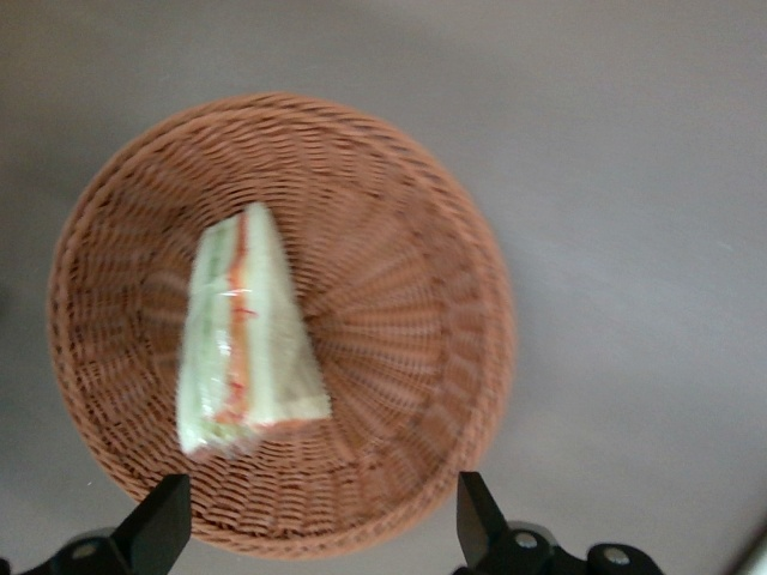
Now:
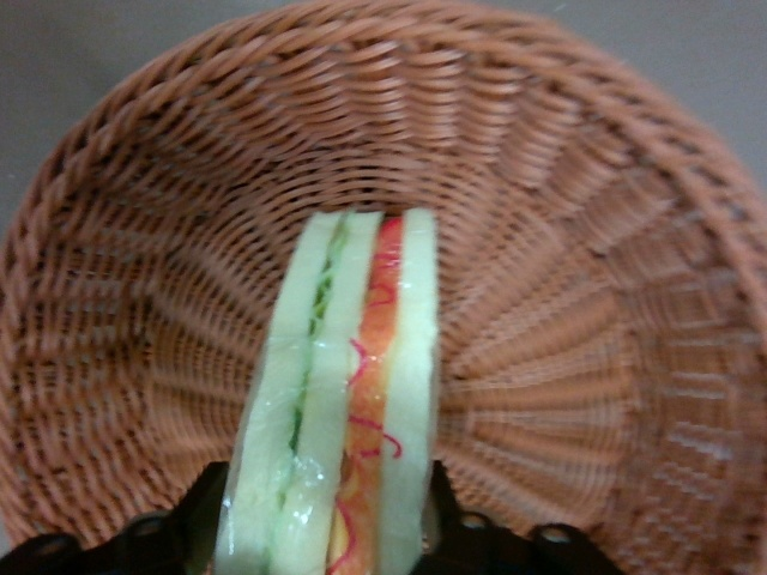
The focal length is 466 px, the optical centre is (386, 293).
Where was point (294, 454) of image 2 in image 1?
[212, 332]
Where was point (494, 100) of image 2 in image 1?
[276, 135]
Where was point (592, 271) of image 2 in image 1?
[376, 205]
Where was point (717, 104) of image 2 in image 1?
[417, 89]
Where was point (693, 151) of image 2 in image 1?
[371, 130]
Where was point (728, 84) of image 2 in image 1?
[418, 77]
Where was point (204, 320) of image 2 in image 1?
[174, 314]
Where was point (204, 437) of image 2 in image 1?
hidden
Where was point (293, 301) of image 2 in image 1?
[201, 272]
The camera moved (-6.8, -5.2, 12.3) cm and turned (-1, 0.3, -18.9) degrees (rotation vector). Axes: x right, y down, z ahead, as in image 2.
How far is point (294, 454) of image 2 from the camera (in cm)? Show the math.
Match in image 1: (212, 332)
Lens distortion: small
Without the rotation = (212, 332) rotated by (1, -0.3, 18.9) degrees = (207, 265)
Shift in y = 265 - 454 = -189 px
Pixels from centre = 265 - 293 = -28 px
Depth = (focal length * move down - pixels from centre * move ahead) / shift = (466 * (-5.2) - (-28) * 12.3) / (-189) = (-2423.2 - (-344.4)) / (-189) = -2078.8 / (-189) = 11.0 cm
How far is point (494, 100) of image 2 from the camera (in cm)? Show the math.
Match in image 1: (276, 135)
Lens distortion: small
Without the rotation = (276, 135) rotated by (1, -0.3, 18.9) degrees = (332, 98)
Shift in x = 332 - 494 = -162 px
Pixels from centre = 332 - 386 = -54 px
Depth = (focal length * move right - pixels from centre * move ahead) / shift = (466 * (-6.8) - (-54) * 12.3) / (-162) = (-3168.8 - (-664.2)) / (-162) = -2504.6 / (-162) = 15.5 cm
